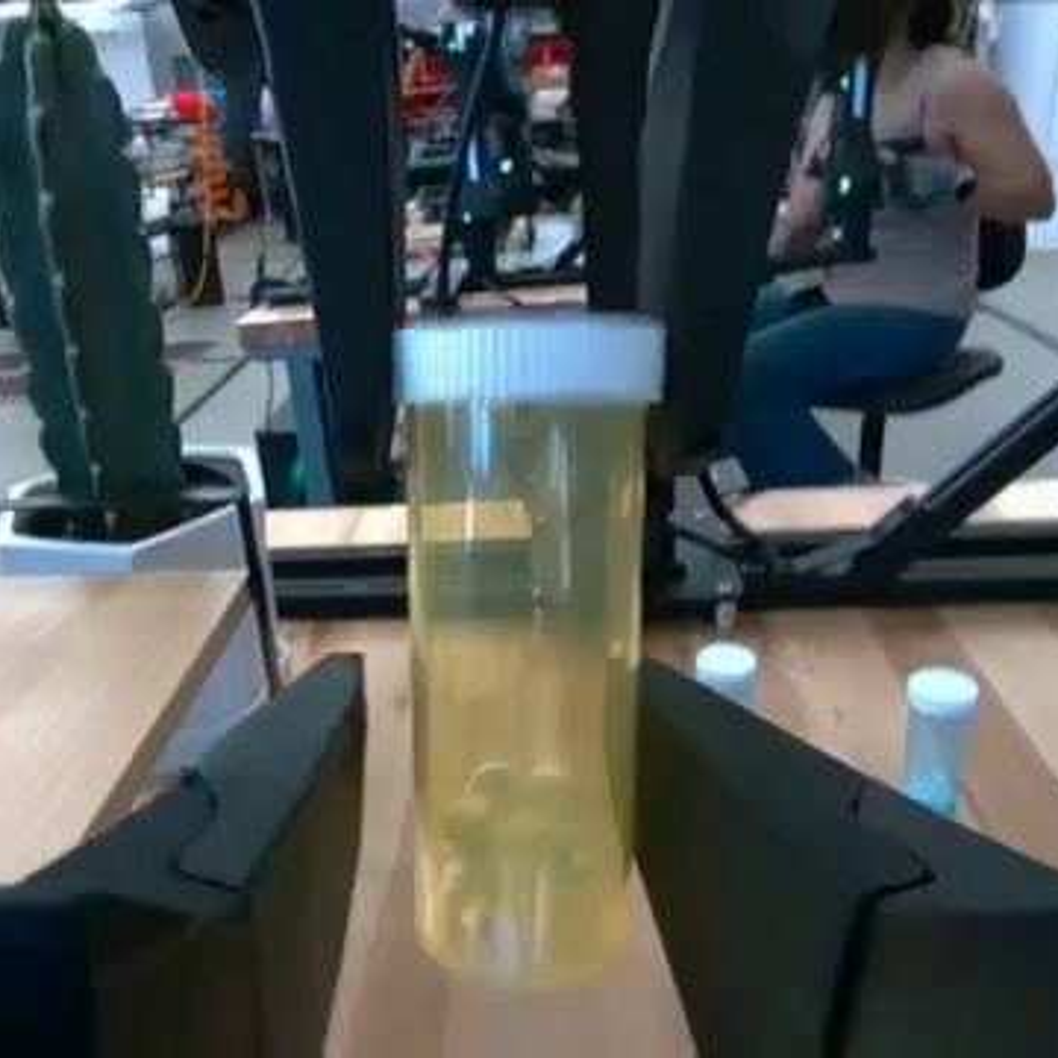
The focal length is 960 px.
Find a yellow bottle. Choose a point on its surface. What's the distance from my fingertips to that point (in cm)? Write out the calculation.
Where the fingertips would meet: pixel (509, 703), depth ≈ 11.0 cm
Yellow bottle: pixel (524, 589), depth ≈ 9.2 cm
Forward = object depth - fingertip depth = 9.2 - 11.0 = -1.8 cm
Right of the fingertips ≈ 0.0 cm
Down from the fingertips ≈ -1.4 cm
Total distance = √(forward² + right² + down²) = √((-1.8)² + 0.0² + (-1.4)²) = 2.3 cm
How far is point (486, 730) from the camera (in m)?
0.095
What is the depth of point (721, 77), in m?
0.108
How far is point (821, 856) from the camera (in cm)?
6.4
